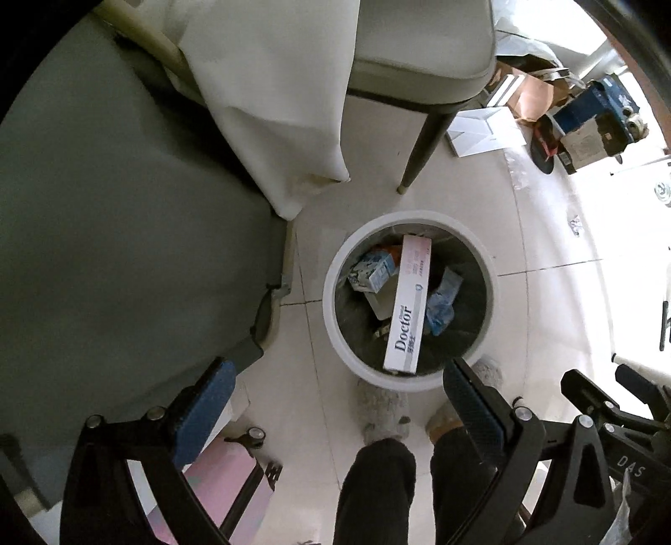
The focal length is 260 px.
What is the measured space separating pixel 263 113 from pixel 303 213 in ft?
1.241

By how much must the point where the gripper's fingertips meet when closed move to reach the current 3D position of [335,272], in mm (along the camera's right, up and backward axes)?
(1, 45, -190)

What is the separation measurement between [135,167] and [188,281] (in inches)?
6.00

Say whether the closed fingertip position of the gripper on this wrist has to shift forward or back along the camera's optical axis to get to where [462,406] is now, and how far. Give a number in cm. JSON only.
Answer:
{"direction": "back", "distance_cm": 4.0}

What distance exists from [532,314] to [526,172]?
0.391 metres

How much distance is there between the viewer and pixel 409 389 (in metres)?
0.318

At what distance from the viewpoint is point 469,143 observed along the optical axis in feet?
1.709

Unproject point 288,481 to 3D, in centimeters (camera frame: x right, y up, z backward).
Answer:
(-14.4, -63.3, -61.7)

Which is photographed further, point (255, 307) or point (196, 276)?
point (255, 307)

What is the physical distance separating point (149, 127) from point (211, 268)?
8.06 inches

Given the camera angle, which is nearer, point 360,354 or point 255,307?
point 360,354

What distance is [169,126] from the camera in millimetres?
178

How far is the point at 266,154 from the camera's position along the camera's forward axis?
0.996ft

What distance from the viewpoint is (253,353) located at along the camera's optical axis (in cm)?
47.0

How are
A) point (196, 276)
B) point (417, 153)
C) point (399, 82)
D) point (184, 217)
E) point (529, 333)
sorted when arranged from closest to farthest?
point (399, 82) → point (184, 217) → point (196, 276) → point (417, 153) → point (529, 333)

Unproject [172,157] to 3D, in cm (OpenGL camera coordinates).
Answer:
(-16.0, 12.2, -19.5)

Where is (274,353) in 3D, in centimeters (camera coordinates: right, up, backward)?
(-14.6, -17.8, -59.9)

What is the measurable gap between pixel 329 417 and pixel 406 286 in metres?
0.437

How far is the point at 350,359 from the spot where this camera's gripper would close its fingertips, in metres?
0.208

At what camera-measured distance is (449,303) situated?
1.122 feet

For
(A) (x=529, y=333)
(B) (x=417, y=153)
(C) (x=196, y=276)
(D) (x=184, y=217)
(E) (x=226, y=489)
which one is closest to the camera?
(D) (x=184, y=217)

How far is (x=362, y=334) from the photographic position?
16.12 inches

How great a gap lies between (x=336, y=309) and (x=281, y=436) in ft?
1.642

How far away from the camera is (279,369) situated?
1.964 ft

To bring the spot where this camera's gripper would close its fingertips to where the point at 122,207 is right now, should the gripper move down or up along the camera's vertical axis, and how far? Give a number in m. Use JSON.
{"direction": "up", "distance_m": 0.096}

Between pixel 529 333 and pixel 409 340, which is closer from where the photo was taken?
pixel 409 340

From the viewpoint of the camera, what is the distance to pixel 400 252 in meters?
0.393
